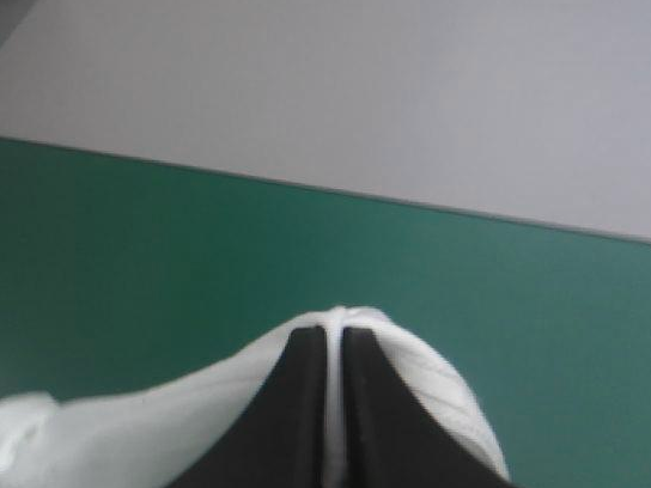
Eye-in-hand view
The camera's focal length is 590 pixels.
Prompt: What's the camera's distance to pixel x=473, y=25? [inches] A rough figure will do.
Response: 19 in, roughly.

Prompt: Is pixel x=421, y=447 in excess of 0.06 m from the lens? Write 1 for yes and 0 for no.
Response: 1

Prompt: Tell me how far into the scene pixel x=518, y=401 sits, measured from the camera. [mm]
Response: 354 mm from the camera.

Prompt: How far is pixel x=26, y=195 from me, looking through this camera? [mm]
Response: Depth: 484 mm.

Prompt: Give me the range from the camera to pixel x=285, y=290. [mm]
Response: I'd say 408 mm.

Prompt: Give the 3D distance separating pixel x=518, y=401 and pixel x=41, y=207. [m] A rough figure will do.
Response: Straight line: 0.38 m.

